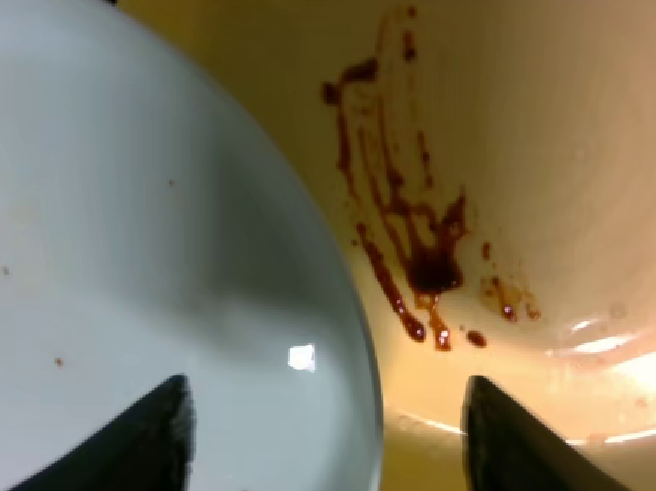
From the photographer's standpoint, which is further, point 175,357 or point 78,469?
point 175,357

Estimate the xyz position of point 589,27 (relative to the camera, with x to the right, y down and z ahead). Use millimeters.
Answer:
(53, -45, 98)

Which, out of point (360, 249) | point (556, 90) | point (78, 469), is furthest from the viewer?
point (360, 249)

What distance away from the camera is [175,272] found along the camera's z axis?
129 mm

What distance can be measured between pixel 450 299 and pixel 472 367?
0.065 feet

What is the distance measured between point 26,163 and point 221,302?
2.51 inches

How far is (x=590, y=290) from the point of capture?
112 mm

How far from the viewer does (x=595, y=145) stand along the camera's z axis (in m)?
0.10

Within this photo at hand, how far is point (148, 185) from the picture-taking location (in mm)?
123

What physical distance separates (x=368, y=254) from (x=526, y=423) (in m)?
0.06

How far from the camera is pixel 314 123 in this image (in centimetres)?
11.8

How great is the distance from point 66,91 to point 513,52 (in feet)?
0.35

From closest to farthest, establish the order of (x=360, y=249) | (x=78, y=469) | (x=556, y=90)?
(x=78, y=469) → (x=556, y=90) → (x=360, y=249)

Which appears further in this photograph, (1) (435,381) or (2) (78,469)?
(1) (435,381)

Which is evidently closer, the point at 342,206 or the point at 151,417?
the point at 151,417

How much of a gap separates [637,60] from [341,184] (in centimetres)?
6.7

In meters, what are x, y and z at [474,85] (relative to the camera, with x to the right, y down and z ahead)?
(0.032, -0.035, 0.107)

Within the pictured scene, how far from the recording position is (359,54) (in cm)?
11.1

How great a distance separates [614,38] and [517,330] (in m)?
0.07

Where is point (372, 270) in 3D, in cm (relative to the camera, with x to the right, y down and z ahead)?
(1.2, 0.6, 12.5)

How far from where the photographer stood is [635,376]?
114 mm

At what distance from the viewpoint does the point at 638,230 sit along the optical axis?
4.15 inches

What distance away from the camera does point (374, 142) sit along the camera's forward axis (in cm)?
11.6
